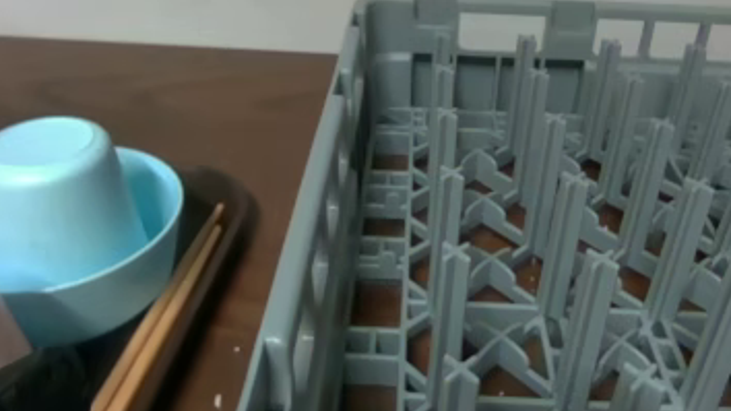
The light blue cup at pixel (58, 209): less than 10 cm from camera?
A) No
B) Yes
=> A) No
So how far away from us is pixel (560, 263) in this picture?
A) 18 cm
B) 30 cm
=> B) 30 cm
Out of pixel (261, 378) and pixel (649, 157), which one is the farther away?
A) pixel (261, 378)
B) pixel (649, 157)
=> B) pixel (649, 157)
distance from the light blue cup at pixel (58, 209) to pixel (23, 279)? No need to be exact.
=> 4 cm
